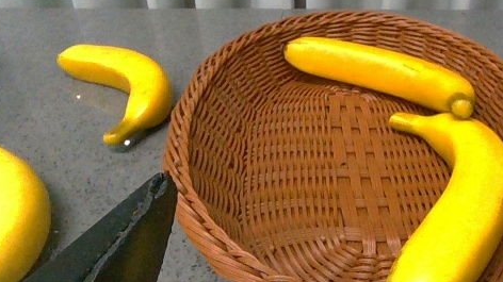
Input: how much to move the arm left or right and up or down so it lines up with the wicker basket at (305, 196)
Use a full sentence.
Output: Centering the claw on the wicker basket means moving it 0.5 cm to the left and 14.6 cm down.
Input: how far do I still have to push forward to be even with the wicker basket
Use a full sentence.
Output: The remaining forward travel before the fingers are even with the wicker basket is 14.1 cm.
